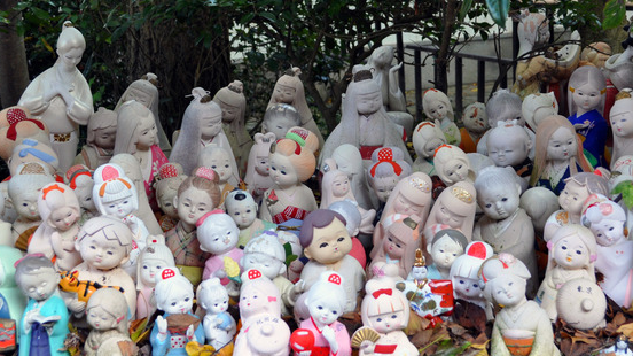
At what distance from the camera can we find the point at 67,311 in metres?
4.12

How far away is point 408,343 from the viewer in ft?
12.5

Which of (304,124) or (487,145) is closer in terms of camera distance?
(487,145)

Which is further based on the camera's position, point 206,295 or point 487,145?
point 487,145

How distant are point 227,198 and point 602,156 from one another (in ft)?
8.55

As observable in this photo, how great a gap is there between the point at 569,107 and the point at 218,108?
254cm

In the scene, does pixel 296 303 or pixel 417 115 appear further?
pixel 417 115

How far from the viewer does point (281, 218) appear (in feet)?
16.4

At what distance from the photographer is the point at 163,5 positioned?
19.4 ft

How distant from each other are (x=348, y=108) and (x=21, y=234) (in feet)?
7.24

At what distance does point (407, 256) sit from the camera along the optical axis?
14.6ft

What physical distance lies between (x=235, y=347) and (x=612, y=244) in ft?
6.36

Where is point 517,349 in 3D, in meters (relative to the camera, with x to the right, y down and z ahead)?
(0.92, 0.79, 3.81)

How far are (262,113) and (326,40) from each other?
1293 mm

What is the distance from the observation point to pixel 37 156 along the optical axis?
200 inches

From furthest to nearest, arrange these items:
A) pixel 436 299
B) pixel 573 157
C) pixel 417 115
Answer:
pixel 417 115 > pixel 573 157 > pixel 436 299

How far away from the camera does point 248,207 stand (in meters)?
4.72

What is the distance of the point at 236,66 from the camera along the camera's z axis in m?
8.04

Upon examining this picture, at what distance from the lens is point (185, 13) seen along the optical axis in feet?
19.2

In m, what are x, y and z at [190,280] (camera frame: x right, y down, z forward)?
(-0.69, 0.57, 4.69)

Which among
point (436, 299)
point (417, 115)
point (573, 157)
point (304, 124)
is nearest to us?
point (436, 299)

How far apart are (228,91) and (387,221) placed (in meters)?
2.14

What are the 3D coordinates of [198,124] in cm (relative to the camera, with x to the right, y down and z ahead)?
(-77, -35, 557)
